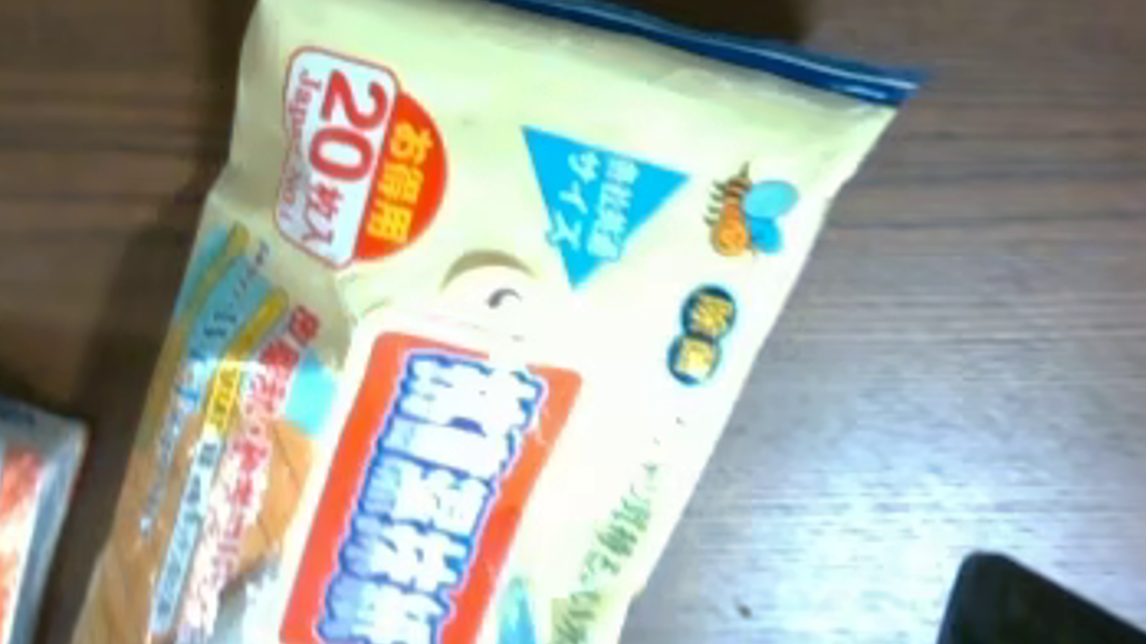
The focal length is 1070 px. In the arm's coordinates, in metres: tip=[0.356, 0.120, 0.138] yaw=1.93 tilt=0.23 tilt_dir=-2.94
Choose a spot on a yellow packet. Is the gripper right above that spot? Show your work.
Yellow packet: pixel (520, 202)
Going straight down, the gripper lands at: (408, 290)
Error right in the image ~ 0.020 m
Error up in the image ~ 0.017 m
Image right, in the arm's axes = (cos(yaw), sin(yaw)) = (cos(1.93), sin(1.93)) = (-0.352, 0.936)
Image up, in the arm's axes = (-sin(yaw), cos(yaw)) = (-0.936, -0.352)
Move = error right * image right + error up * image up = 0.020 * (-0.352, 0.936) + 0.017 * (-0.936, -0.352) = (-0.023, 0.013) m
Goal = tip + move = (0.356, 0.120) + (-0.023, 0.013) = (0.333, 0.133) m
Distance to move = sqrt((-0.023)**2 + 0.013**2) = 0.026 m
Lined up (within 0.02 m)? 0.026 >= 0.02, so no
